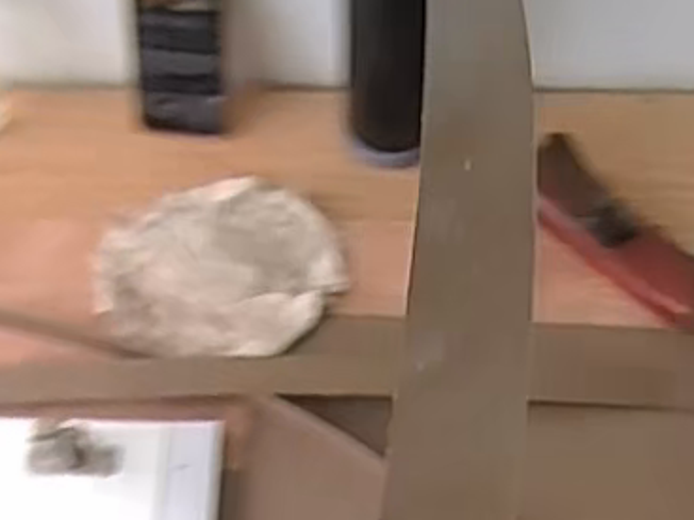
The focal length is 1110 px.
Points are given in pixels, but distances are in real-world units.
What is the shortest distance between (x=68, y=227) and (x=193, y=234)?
0.104m

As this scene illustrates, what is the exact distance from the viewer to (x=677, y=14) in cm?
104.4

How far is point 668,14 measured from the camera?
1.046m

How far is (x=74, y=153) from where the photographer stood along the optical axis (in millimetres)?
943

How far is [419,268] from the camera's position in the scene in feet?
1.186

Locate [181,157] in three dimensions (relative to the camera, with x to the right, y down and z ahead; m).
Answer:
(-0.142, -0.088, 0.942)

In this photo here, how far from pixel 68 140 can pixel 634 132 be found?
1.575ft

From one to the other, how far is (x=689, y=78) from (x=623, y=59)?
0.204 ft

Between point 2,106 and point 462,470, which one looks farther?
point 2,106

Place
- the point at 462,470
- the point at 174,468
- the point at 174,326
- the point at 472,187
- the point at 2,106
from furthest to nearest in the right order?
the point at 2,106 > the point at 174,326 > the point at 174,468 > the point at 472,187 > the point at 462,470

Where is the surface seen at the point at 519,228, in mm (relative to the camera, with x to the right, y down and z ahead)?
(57, -10, 372)

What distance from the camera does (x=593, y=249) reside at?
83.1 centimetres

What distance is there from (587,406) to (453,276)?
1.407 feet

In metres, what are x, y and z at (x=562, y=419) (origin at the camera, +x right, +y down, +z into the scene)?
(0.146, 0.109, 0.759)

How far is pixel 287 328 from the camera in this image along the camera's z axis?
0.809 metres

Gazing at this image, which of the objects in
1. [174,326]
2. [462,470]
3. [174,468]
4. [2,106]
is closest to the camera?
[462,470]

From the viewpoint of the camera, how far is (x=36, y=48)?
876 millimetres

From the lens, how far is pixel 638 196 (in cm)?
94.8

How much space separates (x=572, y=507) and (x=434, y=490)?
0.443 metres

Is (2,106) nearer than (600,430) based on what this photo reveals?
No

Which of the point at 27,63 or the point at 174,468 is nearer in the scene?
the point at 174,468

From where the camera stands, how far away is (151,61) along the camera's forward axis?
2.949 feet

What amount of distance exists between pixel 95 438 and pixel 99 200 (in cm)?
26.9
